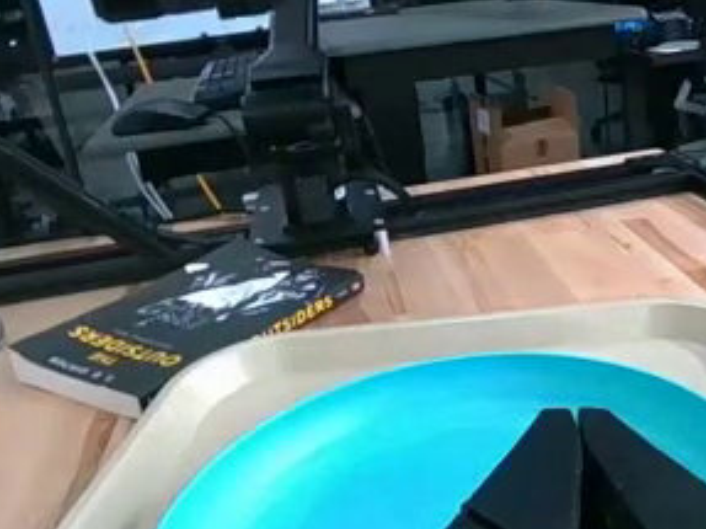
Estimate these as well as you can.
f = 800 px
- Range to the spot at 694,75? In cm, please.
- It's roughly 341.1 cm from the lens.
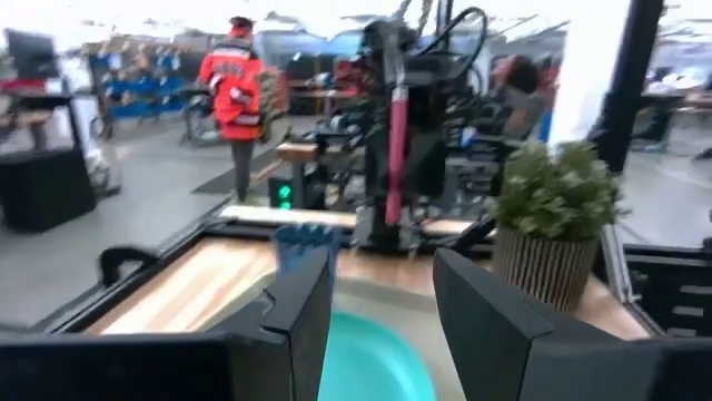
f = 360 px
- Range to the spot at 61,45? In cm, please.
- It's roughly 357.6 cm from the lens.
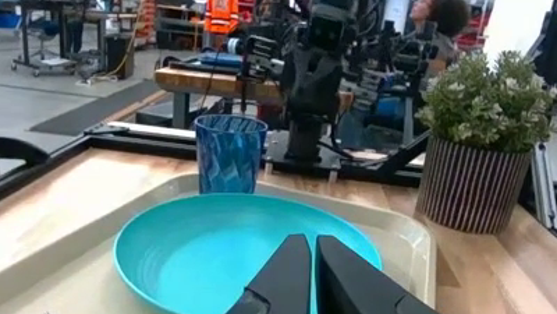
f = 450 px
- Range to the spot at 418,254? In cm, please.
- It's roughly 52.4 cm from the lens.
